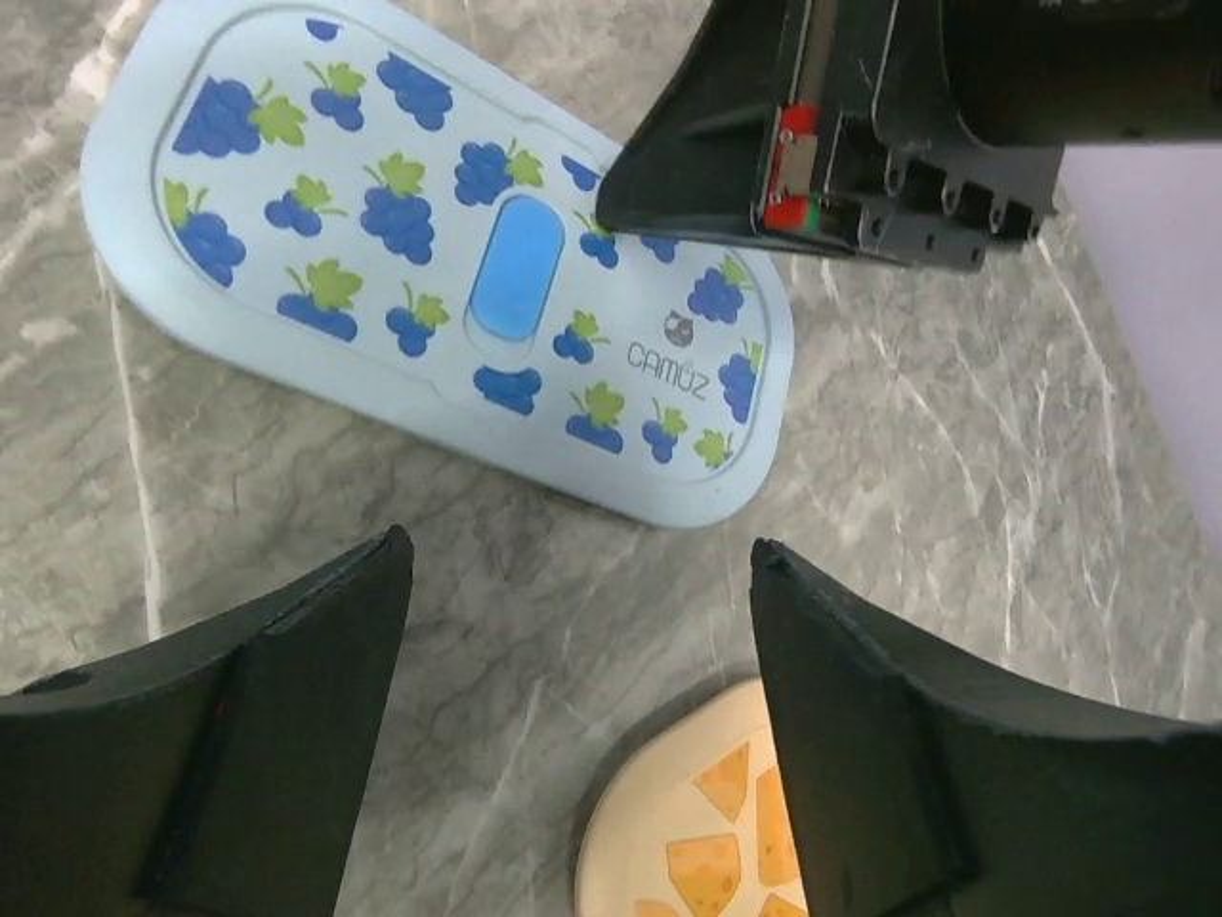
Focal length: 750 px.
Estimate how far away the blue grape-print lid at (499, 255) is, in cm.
19.4
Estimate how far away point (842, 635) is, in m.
0.10
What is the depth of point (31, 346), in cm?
14.9
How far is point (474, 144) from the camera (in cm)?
19.3
